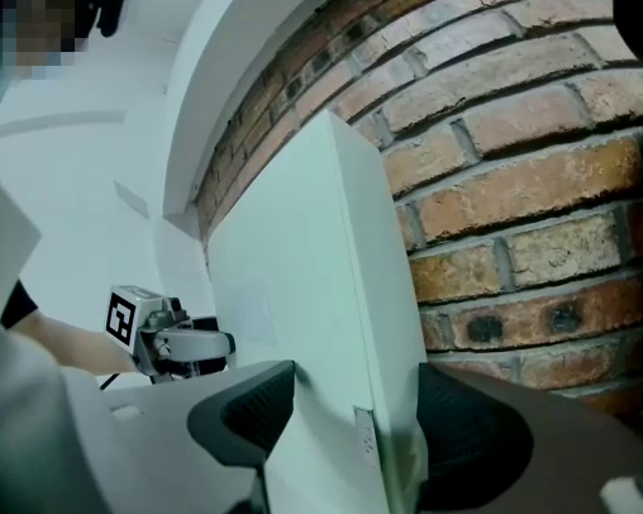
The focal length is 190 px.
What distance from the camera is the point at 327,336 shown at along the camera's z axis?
0.272ft

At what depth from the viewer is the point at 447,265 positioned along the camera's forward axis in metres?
0.154

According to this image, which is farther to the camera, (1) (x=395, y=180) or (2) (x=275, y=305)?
(1) (x=395, y=180)

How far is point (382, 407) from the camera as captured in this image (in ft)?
0.198

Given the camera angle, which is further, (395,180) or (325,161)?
(395,180)

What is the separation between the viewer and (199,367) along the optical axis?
0.730ft

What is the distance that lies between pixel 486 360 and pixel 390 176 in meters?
0.215

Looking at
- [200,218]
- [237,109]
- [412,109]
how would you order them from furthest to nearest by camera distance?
1. [200,218]
2. [237,109]
3. [412,109]

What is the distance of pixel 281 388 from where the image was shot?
77mm

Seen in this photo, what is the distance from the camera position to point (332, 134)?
8.5 cm

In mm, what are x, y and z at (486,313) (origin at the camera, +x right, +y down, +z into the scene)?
(148, 50, 130)

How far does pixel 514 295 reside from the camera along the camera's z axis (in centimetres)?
11.1

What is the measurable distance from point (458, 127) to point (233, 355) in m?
0.315

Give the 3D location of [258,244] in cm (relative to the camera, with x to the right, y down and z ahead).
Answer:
(-3.8, -0.7, 11.7)

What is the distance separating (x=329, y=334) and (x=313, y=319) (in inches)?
0.47

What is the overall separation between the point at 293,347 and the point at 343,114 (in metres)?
0.263

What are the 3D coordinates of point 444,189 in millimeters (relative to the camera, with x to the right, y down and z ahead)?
(110, -64, 148)

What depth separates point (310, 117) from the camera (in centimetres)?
25.5

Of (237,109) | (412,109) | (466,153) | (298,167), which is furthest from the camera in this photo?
(237,109)

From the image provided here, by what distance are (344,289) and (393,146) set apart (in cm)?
17.7

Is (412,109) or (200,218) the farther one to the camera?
(200,218)

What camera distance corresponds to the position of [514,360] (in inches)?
4.29

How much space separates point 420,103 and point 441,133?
0.042 m
